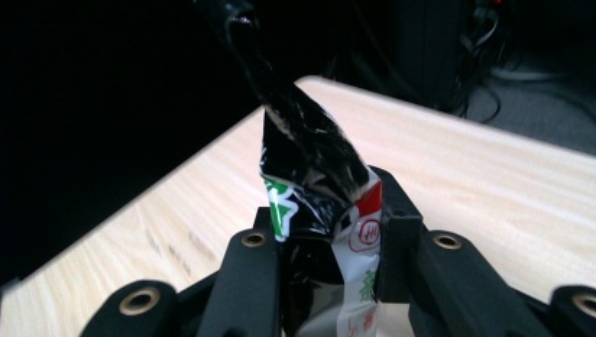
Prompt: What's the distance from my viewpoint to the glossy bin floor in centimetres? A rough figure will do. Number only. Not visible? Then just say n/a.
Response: n/a

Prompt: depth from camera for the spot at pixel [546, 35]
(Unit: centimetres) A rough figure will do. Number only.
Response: 119

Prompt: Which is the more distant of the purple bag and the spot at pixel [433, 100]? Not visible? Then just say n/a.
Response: n/a

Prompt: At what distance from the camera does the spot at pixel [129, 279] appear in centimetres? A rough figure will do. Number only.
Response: 33

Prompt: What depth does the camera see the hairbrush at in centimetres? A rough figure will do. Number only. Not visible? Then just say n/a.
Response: n/a

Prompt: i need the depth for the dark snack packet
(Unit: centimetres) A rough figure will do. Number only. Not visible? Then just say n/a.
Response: 7

